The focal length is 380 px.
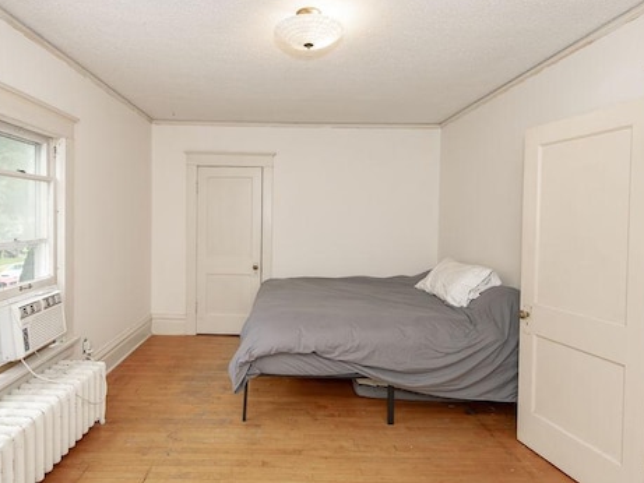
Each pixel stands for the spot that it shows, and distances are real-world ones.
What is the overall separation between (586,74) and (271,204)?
302cm

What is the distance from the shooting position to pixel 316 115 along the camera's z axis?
4036 millimetres

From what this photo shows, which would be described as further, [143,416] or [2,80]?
[143,416]

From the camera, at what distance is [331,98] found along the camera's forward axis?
3.45 meters

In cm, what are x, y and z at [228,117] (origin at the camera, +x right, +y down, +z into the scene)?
(-105, -137, 407)

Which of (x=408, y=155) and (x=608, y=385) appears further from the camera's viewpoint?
(x=408, y=155)

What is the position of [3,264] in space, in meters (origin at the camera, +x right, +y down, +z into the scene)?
(-1.83, 0.13, 2.02)

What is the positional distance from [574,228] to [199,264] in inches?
141

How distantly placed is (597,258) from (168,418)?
2.70 m

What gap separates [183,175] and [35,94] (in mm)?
2227

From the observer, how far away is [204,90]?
3.14 meters

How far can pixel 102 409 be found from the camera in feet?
7.71

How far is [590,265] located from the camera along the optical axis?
2126mm

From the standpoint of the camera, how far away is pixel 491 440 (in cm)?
260

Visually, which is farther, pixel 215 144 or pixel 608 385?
pixel 215 144

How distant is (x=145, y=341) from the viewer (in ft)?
13.3

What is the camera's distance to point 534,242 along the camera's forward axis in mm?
2435

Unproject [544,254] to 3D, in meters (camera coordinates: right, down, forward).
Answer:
(1.26, 0.07, 2.37)

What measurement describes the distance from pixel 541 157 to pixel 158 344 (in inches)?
149

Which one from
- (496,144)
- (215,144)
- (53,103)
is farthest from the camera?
(215,144)

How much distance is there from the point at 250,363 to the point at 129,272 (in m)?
1.87

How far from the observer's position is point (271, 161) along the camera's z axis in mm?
4412

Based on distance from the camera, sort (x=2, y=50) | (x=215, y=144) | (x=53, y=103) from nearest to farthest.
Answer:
1. (x=2, y=50)
2. (x=53, y=103)
3. (x=215, y=144)
